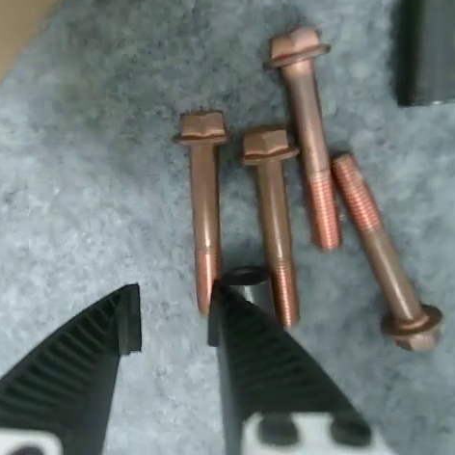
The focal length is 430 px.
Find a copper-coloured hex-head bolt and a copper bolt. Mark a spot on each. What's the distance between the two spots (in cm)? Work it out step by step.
Copper-coloured hex-head bolt: pixel (413, 324), depth: about 15.2 cm
Copper bolt: pixel (202, 131), depth: about 13.7 cm
Gap in the image plane: about 9.8 cm
Depth gap = 15.2 - 13.7 = 1.5 cm
Total distance = sqrt(gap in the image plane^2 + depth gap^2) = sqrt(9.8^2 + 1.5^2) = 9.9 cm
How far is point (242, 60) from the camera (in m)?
0.147
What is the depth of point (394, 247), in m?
0.159
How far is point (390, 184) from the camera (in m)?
0.153
